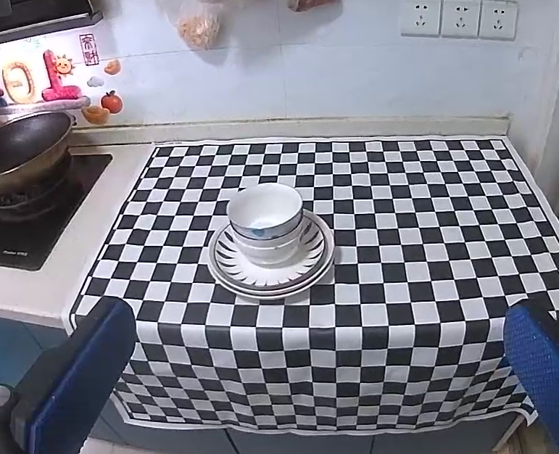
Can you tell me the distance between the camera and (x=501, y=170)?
35.01 inches

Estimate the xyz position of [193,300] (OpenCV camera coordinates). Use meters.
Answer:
(-0.137, 0.119, 0.704)

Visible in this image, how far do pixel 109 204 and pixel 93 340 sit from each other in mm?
876

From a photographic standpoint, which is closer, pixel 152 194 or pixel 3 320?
pixel 3 320

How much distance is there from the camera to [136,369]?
0.737 metres

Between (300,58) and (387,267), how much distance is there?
50.8 cm

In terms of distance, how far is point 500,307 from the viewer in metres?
0.627

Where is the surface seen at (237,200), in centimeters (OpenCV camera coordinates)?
(-6.4, -4.0, 67.9)

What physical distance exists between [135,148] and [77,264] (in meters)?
0.406

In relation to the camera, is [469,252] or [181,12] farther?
[181,12]

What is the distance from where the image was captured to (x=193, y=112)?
1056 mm

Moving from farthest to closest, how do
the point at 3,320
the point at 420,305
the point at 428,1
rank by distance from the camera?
the point at 428,1, the point at 3,320, the point at 420,305

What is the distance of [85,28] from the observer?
36.22 inches

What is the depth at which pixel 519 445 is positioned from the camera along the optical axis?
1.037 meters

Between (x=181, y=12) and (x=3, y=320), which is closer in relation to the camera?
(x=3, y=320)

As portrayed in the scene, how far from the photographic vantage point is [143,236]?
83.3 cm

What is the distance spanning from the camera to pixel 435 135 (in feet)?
3.337

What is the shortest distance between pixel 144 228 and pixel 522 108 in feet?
2.978

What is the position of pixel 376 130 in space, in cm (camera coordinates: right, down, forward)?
(23.1, -22.8, 103.2)

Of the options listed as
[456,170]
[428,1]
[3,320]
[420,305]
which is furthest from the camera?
[456,170]

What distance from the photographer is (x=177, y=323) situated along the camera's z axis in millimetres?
672

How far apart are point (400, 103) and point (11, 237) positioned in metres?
0.935

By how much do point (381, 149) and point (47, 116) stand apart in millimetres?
813
